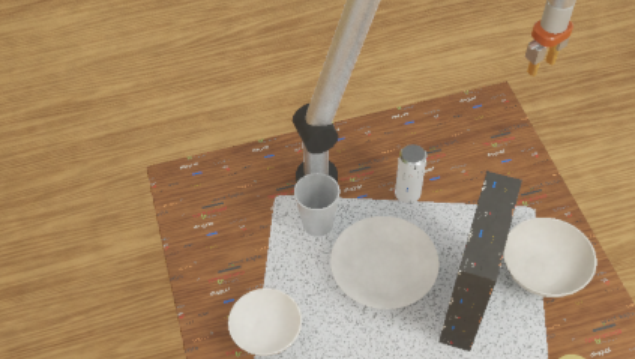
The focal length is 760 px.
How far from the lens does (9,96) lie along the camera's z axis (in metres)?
2.635

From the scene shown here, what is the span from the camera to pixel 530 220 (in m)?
1.480

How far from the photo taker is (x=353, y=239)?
1514 mm

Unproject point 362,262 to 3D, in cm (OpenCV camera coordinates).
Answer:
(8.9, 16.3, 149.4)

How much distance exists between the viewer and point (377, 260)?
149.5 cm

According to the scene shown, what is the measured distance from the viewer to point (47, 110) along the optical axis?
2.594 m

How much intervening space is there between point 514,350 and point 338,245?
386mm

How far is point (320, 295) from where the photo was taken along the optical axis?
1.456 meters

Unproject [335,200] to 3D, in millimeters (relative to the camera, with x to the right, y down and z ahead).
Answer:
(34, 41, 1449)

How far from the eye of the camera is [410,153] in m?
1.487

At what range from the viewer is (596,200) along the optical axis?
7.642ft

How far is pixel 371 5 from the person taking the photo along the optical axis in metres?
1.253

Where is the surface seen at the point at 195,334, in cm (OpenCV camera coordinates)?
(-22.9, 29.2, 141.2)
